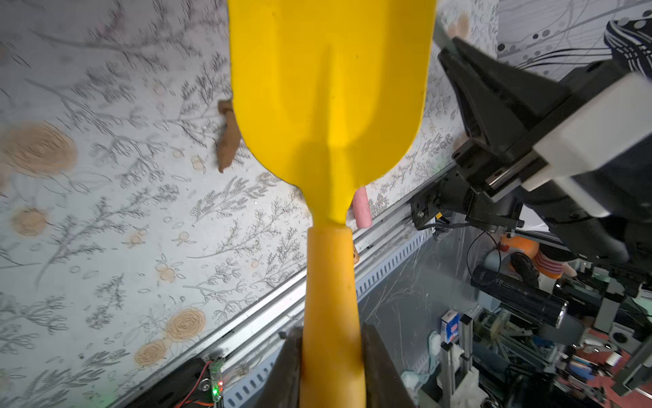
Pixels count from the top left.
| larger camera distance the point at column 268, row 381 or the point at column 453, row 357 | the point at column 453, row 357 |
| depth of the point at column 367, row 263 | 43.1cm |
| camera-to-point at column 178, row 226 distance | 24.5cm |
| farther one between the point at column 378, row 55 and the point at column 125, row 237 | the point at column 125, row 237 |
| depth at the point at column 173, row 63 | 21.4cm |
